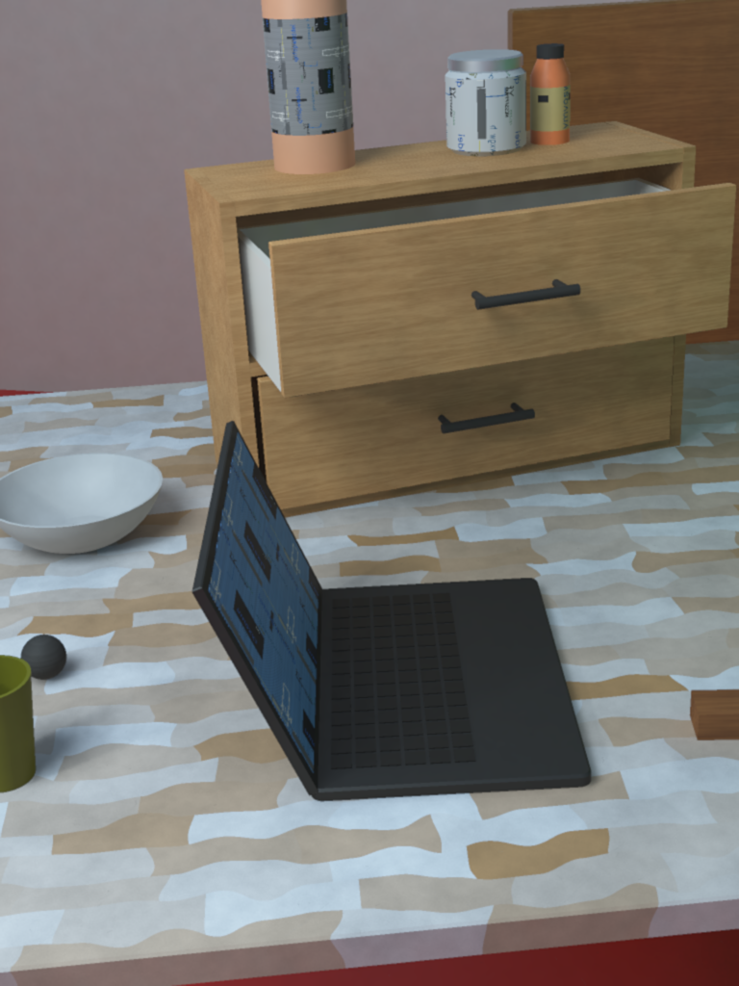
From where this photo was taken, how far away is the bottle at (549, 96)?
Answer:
about 1.46 m
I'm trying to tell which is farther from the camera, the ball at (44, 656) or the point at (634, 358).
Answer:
the point at (634, 358)
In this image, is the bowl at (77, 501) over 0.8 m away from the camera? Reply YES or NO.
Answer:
YES
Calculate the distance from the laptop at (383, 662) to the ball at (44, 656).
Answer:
about 0.29 m
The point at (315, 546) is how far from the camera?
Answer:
about 1.39 m
